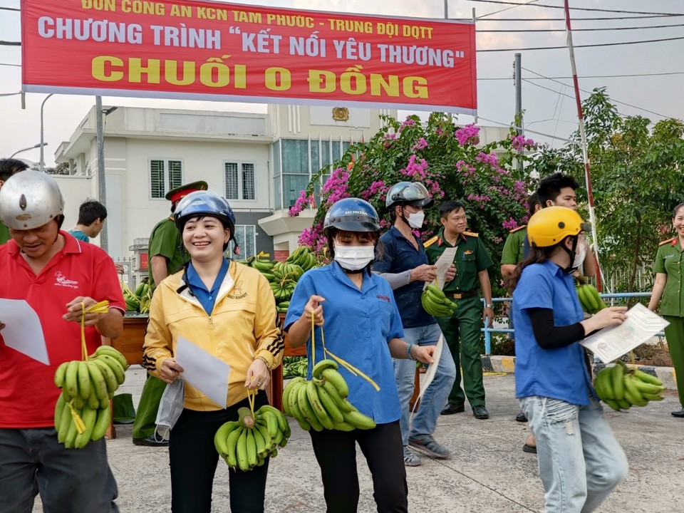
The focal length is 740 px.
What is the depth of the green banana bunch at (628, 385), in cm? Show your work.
Edges: (593, 387), (664, 387)
Physical size ≈ 35.8 cm
Apparent size = 664 − 593 = 71 px
Distance = focal length × physical size ÷ apparent size = 740 × 35.8 ÷ 71 = 373.1 cm
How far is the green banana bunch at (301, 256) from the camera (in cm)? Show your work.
Edges: (289, 263), (307, 246)
Physical size ≈ 28.7 cm
Apparent size = √((307 − 289)² + (263 − 246)²) = 25 px
Distance = focal length × physical size ÷ apparent size = 740 × 28.7 ÷ 25 = 849.5 cm
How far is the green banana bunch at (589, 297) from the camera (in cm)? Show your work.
Edges: (578, 284), (595, 313)
Physical size ≈ 20.4 cm
Apparent size = √((595 − 578)² + (313 − 284)²) = 34 px
Distance = focal length × physical size ÷ apparent size = 740 × 20.4 ÷ 34 = 444.0 cm
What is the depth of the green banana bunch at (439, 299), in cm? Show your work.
Edges: (424, 287), (451, 315)
Physical size ≈ 31.2 cm
Apparent size = √((451 − 424)² + (315 − 287)²) = 39 px
Distance = focal length × physical size ÷ apparent size = 740 × 31.2 ÷ 39 = 592.0 cm
